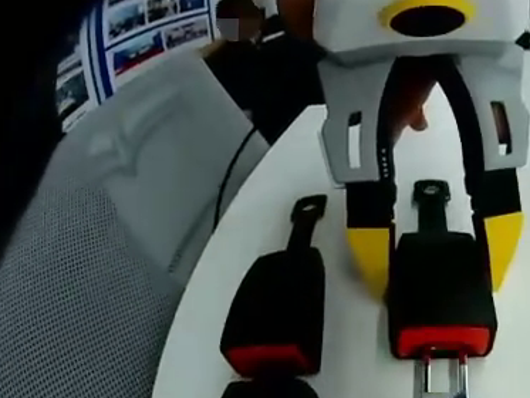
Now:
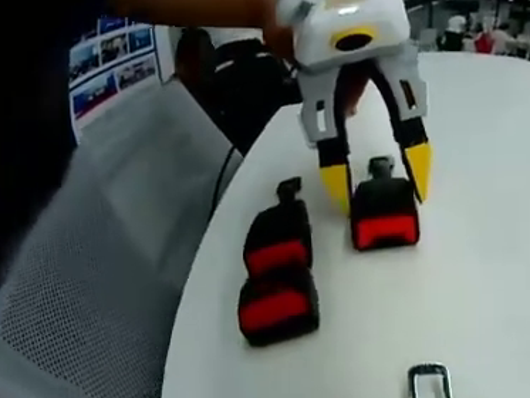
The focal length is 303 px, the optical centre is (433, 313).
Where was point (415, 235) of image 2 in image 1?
[483, 348]
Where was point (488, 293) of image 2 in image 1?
out of view
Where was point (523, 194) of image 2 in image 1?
out of view
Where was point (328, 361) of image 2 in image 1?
out of view
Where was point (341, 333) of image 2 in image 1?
out of view
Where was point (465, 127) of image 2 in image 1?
out of view
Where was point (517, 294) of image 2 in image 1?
out of view
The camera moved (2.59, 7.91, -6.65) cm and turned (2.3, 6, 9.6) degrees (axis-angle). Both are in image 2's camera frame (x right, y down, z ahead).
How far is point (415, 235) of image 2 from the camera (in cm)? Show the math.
Same point in image 1: (483, 348)
Lens distortion: small
Without the rotation = (483, 348) rotated by (-2.3, -6, -9.6) degrees = (457, 354)
Disparity in y = 354 − 235 = 119 px
Pixels from centre = 354 − 313 = 41 px
Depth = (focal length × move down − pixels from centre × move ahead) ÷ disparity = (303 × 7.91 − 41 × (-6.65)) ÷ 119 = (2396.73 − (-272.65)) ÷ 119 = 2669.38 ÷ 119 = 22.4 cm
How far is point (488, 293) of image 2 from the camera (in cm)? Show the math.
Same point in image 1: out of view, so can't triangulate
Depth ≈ 20.7 cm
